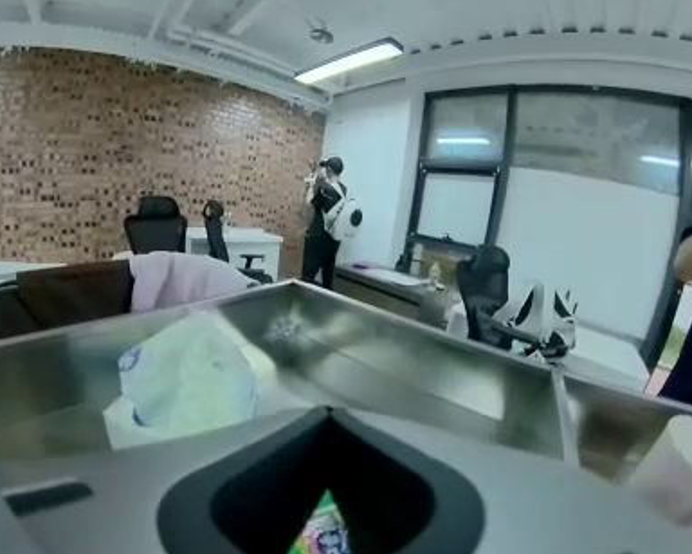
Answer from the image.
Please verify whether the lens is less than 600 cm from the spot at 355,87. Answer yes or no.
yes
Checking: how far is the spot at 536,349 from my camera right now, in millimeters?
1247
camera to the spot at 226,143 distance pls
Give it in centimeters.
287.7
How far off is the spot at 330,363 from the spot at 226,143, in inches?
132.1
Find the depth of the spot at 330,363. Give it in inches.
13.6
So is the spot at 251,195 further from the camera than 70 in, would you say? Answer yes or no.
yes
